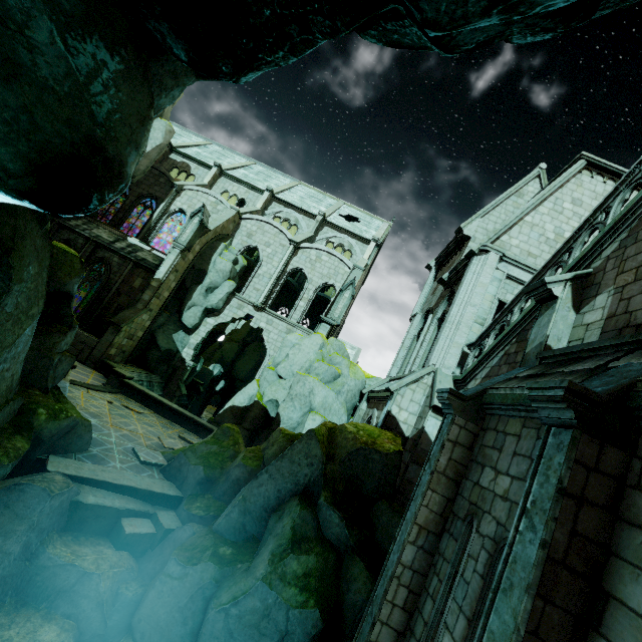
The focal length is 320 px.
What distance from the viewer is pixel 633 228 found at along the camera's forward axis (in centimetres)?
654

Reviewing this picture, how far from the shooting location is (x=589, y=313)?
6.57m

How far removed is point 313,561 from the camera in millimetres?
6785

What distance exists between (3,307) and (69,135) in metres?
3.98

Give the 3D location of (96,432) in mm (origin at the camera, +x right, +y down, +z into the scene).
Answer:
(-7934, 3958, 11359)

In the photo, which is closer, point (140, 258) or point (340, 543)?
point (340, 543)

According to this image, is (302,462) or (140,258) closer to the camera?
(302,462)

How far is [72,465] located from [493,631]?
9.83 meters

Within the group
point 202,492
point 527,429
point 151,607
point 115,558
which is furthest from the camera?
point 202,492

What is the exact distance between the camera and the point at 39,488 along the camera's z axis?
690cm

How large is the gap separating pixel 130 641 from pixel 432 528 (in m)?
6.79

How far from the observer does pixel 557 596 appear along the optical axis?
3031 mm

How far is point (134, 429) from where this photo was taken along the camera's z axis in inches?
524

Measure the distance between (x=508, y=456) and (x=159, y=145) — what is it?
30645 millimetres

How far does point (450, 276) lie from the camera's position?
1562 cm

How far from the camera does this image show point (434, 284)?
2023cm

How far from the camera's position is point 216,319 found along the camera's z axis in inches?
1024

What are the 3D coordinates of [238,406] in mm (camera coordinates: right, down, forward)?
(-4947, 5127, 19188)

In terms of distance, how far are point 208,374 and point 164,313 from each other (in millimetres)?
12652

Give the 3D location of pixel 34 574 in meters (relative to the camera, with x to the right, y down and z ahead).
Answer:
(-5.84, 5.17, 6.55)

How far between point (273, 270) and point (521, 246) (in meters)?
18.8

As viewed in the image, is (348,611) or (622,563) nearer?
(622,563)

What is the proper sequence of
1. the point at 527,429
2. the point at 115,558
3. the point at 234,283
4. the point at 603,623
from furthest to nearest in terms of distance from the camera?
the point at 234,283, the point at 115,558, the point at 527,429, the point at 603,623
